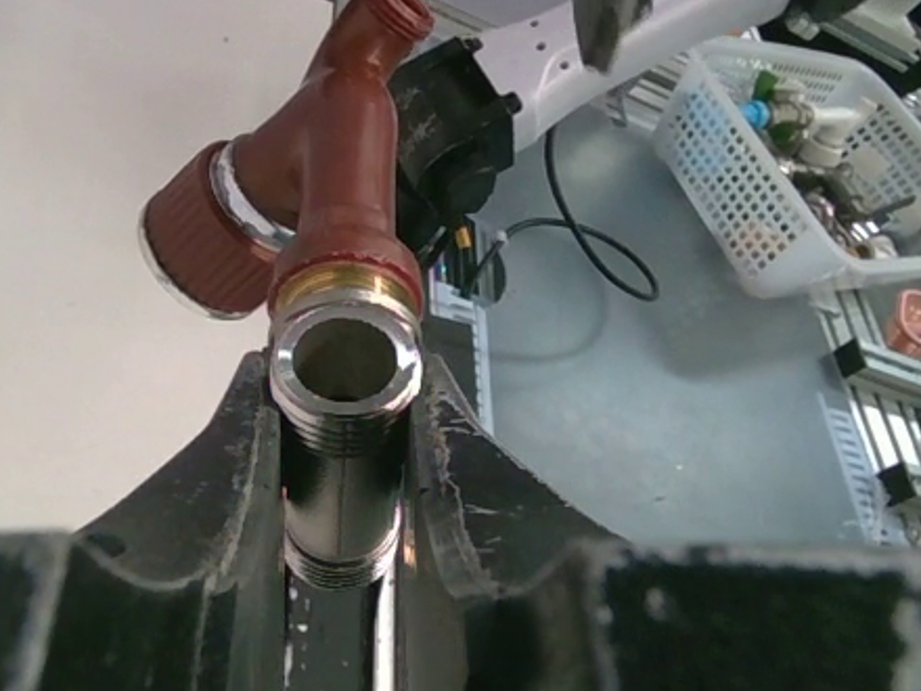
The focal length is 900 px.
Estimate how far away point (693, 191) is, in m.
0.828
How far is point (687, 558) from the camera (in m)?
0.034
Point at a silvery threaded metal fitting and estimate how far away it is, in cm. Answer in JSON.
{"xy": [346, 354], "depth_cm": 13.7}
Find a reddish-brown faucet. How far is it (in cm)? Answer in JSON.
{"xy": [315, 183], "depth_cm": 17.7}
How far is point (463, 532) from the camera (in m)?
0.076
